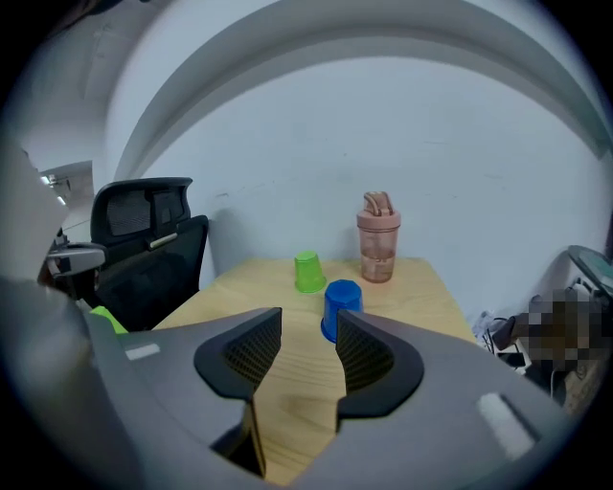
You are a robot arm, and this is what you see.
**Tell me: the point at [284, 342] or the green cup located at [308, 272], which is nearer the camera? Reply in plain English.**
The closer one is the point at [284, 342].

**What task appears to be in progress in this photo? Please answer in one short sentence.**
The gripper appears to be approaching cups on a wooden table, possibly to pick one up.

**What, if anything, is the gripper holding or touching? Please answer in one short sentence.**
The gripper does not appear to be holding anything.

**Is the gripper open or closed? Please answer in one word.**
Open

